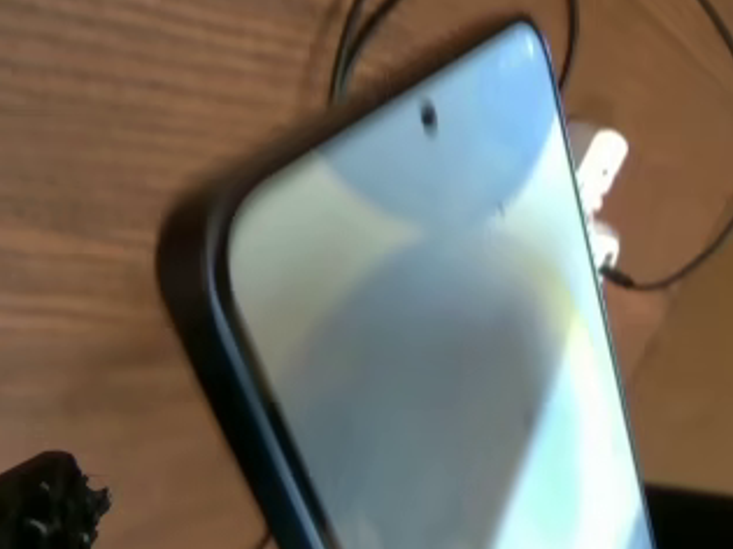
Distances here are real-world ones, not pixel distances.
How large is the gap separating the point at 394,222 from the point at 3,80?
0.214 metres

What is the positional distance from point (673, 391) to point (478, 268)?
815 millimetres

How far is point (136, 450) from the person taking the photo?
38.3 cm

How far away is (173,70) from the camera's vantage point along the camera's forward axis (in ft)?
0.948

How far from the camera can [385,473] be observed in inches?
3.29

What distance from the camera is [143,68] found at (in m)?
0.280

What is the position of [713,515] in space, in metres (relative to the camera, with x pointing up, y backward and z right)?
(-0.070, -0.212, 0.100)

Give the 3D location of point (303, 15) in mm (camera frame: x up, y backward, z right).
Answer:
(107, -312, -25)

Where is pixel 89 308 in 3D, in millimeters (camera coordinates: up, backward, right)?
(-13, -321, -110)

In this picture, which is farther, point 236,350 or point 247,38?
point 247,38

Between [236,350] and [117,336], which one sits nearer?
[236,350]

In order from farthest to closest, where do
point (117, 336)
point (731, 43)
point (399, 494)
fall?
1. point (731, 43)
2. point (117, 336)
3. point (399, 494)

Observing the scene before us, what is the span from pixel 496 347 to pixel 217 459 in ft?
1.155

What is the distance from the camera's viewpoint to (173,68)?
0.288 m

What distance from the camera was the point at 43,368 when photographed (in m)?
0.322

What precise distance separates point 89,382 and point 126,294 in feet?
0.144

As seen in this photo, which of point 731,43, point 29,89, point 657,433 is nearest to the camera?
point 29,89

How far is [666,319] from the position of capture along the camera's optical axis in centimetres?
83.5

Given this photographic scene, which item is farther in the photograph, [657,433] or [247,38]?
[657,433]

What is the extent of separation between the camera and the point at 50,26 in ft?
0.828

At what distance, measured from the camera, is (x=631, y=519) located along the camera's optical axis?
142 mm

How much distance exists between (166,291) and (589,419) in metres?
0.084
